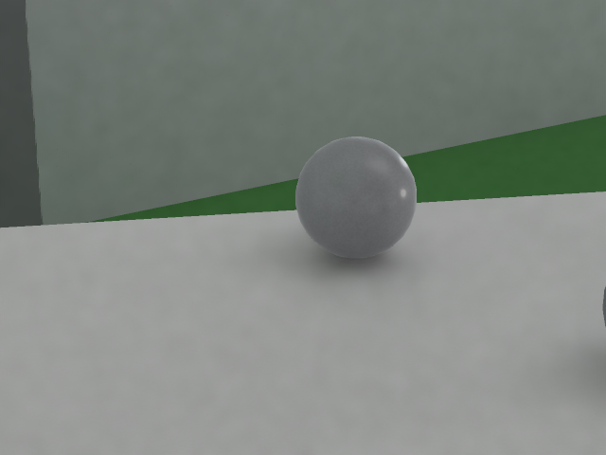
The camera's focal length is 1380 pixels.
Query: The surface at (117, 212) or the ball located at (356, 197): which one is farther away from the camera?
Result: surface at (117, 212)
Query: depth of the surface at (426, 189)
(Unit: m) Round it.
Result: 4.5
Query: Could you tell me how far apart the surface at (63, 221) and the ball located at (356, 197) really are (m)? Round it.
Result: 3.8
Query: Report the point-to-point distance between the surface at (293, 184) and the surface at (426, 189). (Unit: m) Round it.
Result: 0.4
